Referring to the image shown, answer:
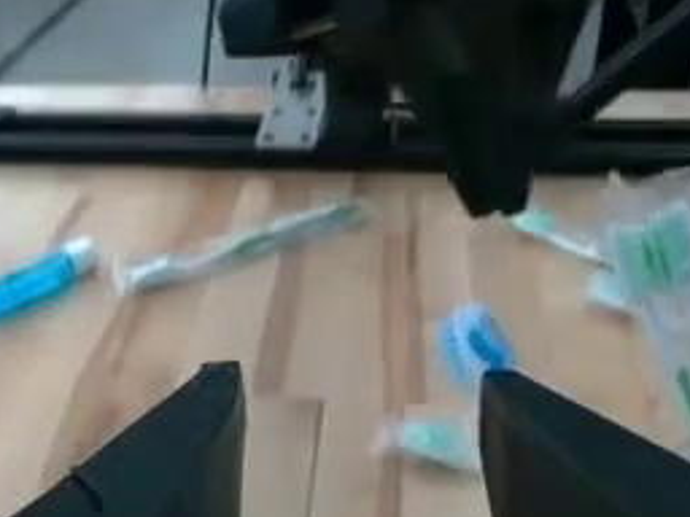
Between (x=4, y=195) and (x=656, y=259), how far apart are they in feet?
1.770

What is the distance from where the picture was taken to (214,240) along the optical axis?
0.629 meters

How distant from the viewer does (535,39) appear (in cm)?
27.4

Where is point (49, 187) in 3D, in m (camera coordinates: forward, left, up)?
(0.710, 0.247, 0.059)

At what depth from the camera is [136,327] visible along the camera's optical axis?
548 mm

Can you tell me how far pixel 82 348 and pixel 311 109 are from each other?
0.334 metres

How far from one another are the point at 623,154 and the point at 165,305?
38.9 cm

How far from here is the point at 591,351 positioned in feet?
1.734

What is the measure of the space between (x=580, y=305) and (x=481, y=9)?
33.6cm

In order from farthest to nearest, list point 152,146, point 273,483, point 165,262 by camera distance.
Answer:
point 152,146
point 165,262
point 273,483

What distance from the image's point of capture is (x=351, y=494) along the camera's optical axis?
43.5cm

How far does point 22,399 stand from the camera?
0.491 m

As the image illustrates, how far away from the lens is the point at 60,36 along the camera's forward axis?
3524 millimetres

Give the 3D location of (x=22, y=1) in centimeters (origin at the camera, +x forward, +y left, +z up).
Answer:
(396.5, 151.2, 120.5)

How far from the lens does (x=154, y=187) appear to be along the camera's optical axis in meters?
0.708

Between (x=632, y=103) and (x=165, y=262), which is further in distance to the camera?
(x=632, y=103)

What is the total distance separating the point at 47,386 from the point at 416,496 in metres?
0.223

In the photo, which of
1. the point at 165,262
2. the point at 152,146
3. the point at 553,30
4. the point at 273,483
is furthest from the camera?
the point at 152,146

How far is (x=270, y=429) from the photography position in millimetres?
473

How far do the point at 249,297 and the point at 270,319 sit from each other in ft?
0.095

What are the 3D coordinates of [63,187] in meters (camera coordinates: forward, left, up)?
(0.710, 0.235, 0.059)

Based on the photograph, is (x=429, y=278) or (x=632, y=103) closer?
(x=429, y=278)
